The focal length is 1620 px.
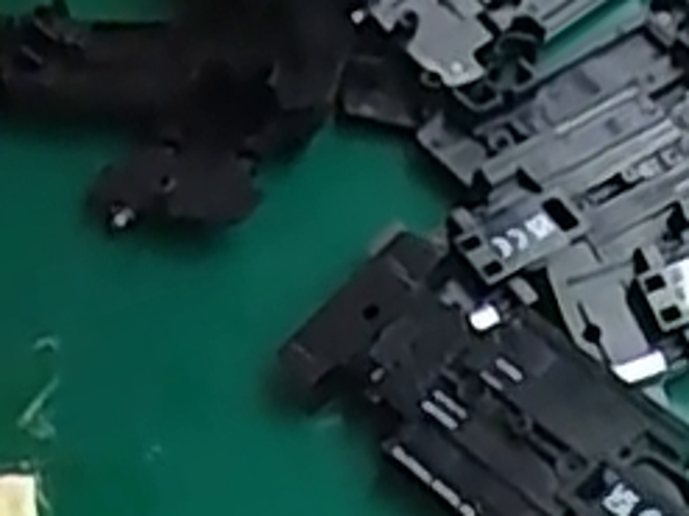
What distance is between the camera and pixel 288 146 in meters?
0.43

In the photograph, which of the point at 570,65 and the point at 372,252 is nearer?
the point at 372,252

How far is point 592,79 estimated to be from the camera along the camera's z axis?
1.475ft

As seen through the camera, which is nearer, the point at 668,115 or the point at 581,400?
the point at 581,400

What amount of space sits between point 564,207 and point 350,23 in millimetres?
85

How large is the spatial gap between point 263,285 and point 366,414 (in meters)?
0.05

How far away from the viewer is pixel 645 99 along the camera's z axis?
1.415 feet

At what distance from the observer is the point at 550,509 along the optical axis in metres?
0.35

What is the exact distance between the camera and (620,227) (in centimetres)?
40.1

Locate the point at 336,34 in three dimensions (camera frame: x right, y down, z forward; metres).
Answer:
(-0.002, -0.060, 0.442)

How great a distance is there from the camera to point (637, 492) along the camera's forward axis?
34.4 cm

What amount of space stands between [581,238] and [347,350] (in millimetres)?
67

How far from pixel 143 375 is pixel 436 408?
0.07 meters

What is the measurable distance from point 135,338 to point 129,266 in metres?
0.02

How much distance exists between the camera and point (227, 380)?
38.7cm

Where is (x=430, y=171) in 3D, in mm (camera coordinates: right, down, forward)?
(23, -22, 426)

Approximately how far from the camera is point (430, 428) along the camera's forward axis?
14.35 inches

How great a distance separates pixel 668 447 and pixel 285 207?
124 mm

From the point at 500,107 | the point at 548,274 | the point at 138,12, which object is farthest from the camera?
the point at 138,12

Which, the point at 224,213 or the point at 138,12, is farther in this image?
the point at 138,12

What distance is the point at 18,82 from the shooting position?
18.02 inches

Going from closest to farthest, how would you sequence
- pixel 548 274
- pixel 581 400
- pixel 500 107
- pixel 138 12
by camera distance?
1. pixel 581 400
2. pixel 548 274
3. pixel 500 107
4. pixel 138 12

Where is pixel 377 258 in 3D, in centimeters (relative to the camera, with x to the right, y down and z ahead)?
(0.8, 0.0, 39.4)
